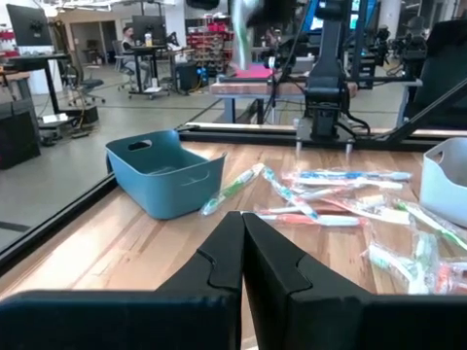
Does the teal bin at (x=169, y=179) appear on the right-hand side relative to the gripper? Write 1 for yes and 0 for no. 0
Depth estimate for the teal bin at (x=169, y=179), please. From where the picture was taken, the teal bin at (x=169, y=179) is about 0.434 m away.
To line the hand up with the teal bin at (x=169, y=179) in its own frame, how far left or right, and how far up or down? The sideways and vertical offset from the gripper's axis to the teal bin at (x=169, y=179) is 0.072 m left and 0.095 m down.
